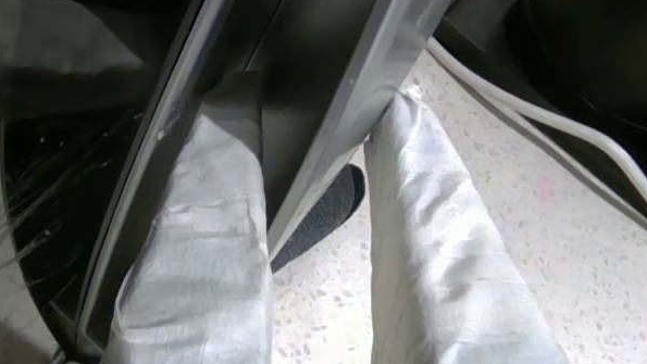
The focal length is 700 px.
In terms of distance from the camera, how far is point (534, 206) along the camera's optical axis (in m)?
0.394

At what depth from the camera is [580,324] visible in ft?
1.198

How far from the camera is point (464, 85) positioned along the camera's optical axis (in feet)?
1.390

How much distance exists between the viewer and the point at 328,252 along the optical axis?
0.317m

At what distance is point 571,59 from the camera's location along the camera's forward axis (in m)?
0.442

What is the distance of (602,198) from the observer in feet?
1.401

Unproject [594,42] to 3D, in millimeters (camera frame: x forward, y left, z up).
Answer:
(430, -158, 83)

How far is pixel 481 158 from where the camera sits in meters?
0.396

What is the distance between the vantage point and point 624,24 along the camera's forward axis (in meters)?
0.414

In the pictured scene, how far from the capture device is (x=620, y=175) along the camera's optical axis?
424mm
